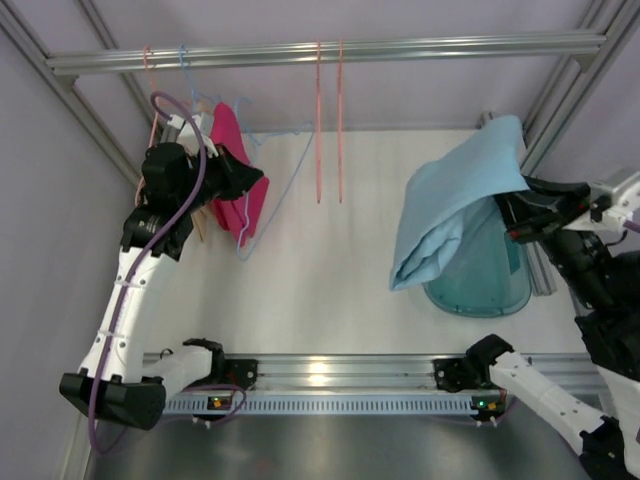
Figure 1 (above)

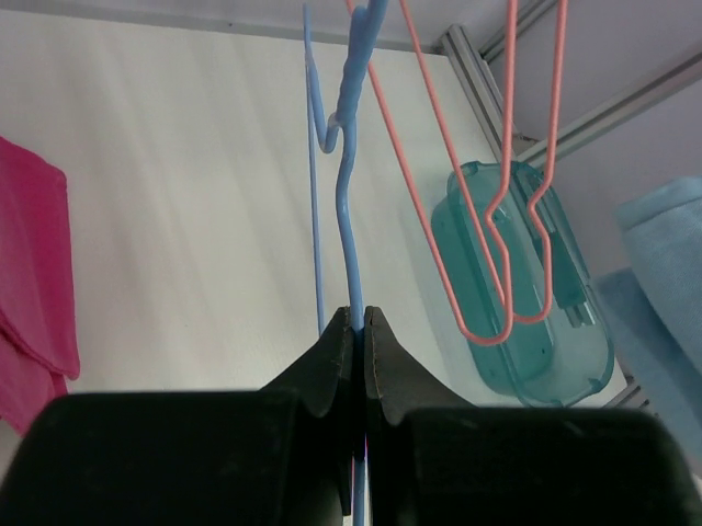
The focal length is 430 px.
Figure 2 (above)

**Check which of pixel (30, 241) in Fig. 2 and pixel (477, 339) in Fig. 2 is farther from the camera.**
pixel (477, 339) in Fig. 2

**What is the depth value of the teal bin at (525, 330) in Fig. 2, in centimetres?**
~69.4 centimeters

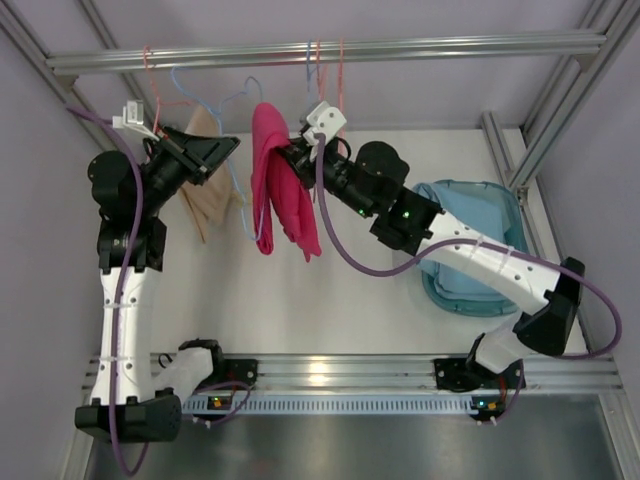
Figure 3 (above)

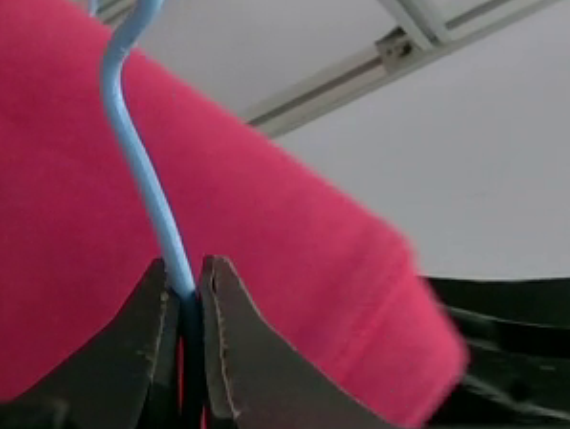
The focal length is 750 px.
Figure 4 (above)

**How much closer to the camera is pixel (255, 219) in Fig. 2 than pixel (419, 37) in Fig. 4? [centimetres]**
19.8 centimeters

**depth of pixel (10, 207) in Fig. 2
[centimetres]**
~33.5 centimeters

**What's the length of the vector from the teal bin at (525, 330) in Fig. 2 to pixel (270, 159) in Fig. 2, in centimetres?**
~47.8 centimeters

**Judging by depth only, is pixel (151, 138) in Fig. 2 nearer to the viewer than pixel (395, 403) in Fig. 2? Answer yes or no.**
no

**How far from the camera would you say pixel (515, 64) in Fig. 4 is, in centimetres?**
~87.7 centimeters

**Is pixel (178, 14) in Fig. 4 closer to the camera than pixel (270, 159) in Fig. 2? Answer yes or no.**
no

